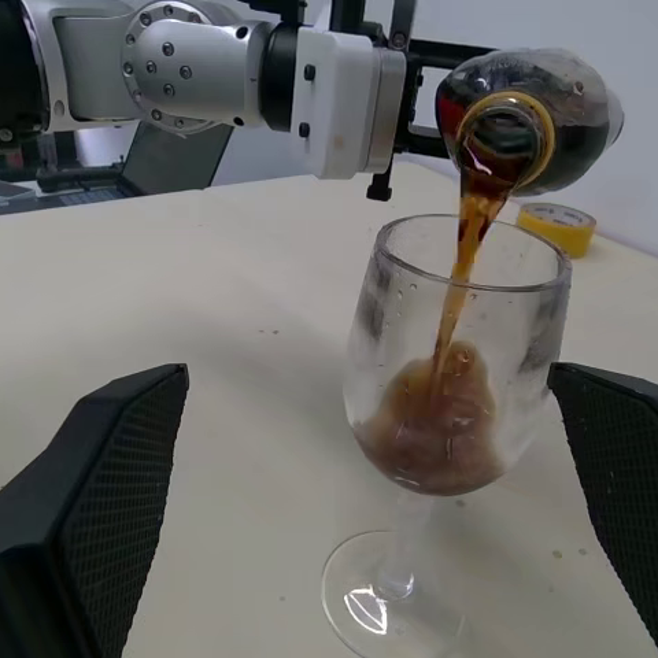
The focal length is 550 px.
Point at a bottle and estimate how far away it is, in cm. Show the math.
Pixel: (542, 106)
Edge pixels: (447, 146), (610, 92)
Size in pixels = √((610 - 447)² + (146 - 92)²) = 172 px
Actual size ≈ 5.5 cm
Depth = focal length × actual size / size in pixels = 550 × 5.5 / 172 = 17.6 cm
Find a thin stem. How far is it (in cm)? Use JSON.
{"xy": [395, 583], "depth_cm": 24.5}
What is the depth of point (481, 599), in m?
0.25
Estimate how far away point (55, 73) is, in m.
0.24
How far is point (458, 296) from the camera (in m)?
0.15
